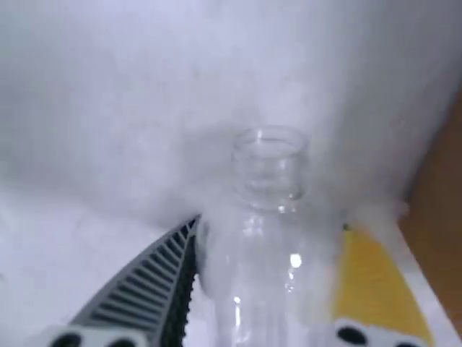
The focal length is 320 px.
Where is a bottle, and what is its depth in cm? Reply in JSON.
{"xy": [254, 249], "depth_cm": 10.6}
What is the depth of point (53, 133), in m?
0.101
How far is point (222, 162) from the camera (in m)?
0.106
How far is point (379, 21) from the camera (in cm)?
8.5
